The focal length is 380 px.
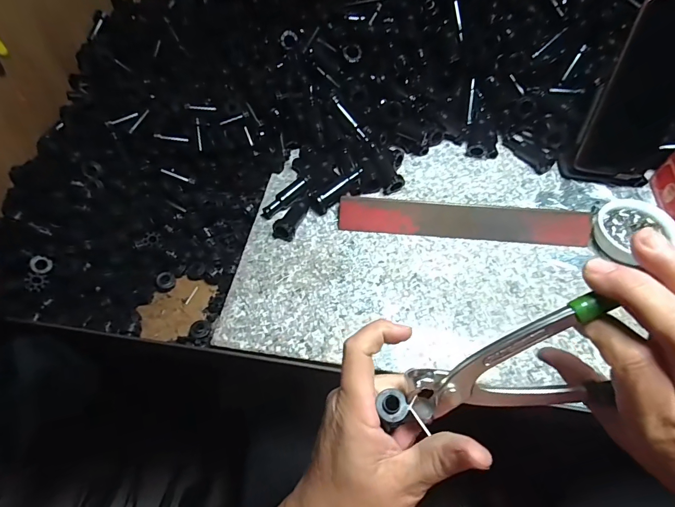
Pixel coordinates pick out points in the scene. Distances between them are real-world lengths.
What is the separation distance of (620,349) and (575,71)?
46.4 cm

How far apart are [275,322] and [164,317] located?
0.405ft

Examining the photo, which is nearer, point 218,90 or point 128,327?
point 128,327

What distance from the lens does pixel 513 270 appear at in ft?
1.267

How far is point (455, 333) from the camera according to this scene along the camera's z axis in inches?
13.76

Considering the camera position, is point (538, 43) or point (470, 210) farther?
point (538, 43)

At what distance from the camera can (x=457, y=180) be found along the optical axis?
463mm

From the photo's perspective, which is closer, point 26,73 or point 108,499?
point 26,73

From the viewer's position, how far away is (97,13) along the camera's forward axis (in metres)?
0.478

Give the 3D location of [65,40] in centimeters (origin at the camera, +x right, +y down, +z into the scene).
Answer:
(-32.5, -25.4, 45.4)

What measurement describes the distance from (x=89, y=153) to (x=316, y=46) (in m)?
0.301

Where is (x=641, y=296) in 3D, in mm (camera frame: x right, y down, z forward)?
(137, 19, 172)

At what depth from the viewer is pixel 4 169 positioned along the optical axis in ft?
1.299

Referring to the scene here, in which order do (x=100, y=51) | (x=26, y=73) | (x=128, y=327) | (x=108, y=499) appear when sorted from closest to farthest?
(x=128, y=327) → (x=26, y=73) → (x=100, y=51) → (x=108, y=499)

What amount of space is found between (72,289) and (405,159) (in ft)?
1.316

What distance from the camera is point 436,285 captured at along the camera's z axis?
377mm

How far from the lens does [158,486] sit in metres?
0.967

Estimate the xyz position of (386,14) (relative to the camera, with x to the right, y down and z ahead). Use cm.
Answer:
(6.7, -32.6, 51.9)

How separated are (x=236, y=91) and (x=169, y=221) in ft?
0.642

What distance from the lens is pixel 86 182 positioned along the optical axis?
405 millimetres

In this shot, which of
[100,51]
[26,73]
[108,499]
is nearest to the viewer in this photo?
[26,73]

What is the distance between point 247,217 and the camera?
433mm

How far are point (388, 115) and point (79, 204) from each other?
0.359 meters
